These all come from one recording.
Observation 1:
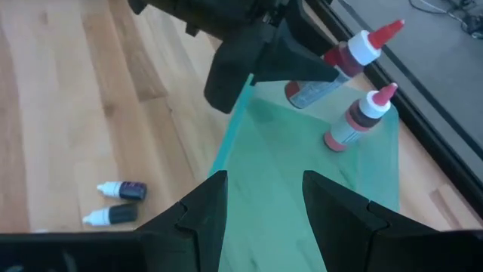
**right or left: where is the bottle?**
Right

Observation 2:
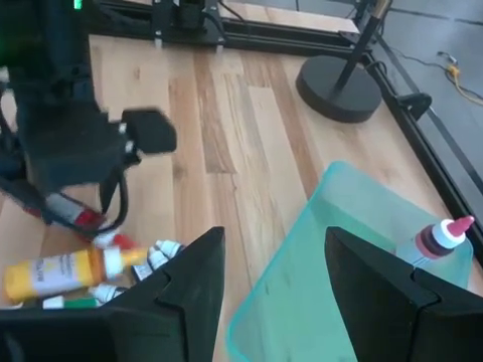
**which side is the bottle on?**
Left

